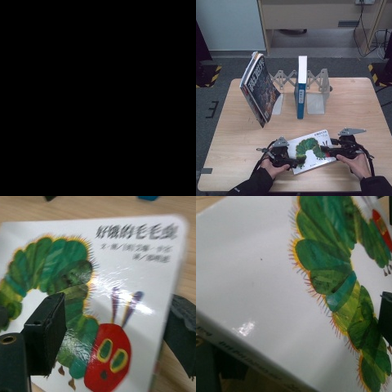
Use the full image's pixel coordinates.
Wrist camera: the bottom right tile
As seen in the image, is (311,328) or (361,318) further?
(361,318)

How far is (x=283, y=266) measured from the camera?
63 mm

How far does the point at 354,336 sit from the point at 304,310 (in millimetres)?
30

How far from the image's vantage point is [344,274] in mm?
86

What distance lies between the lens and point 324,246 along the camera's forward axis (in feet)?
0.267

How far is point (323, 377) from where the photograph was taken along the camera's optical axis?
0.061 meters

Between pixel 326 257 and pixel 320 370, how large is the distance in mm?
47

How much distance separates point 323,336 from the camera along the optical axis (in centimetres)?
6.6

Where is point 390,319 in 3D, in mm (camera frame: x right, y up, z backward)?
(45, -12, -80)

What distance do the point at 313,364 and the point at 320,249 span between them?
1.89 inches

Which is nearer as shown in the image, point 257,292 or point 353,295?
point 257,292

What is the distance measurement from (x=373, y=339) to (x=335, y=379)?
36 mm

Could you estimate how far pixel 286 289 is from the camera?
61 mm

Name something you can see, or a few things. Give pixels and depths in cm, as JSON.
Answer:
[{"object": "cover", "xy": [252, 278], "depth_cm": 5.5}]

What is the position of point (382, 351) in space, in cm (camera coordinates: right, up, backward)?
(4.7, -3.1, -9.2)

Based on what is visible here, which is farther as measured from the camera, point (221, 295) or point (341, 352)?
point (341, 352)

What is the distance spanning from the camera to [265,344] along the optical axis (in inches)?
2.03

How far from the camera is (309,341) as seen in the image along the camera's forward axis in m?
0.061
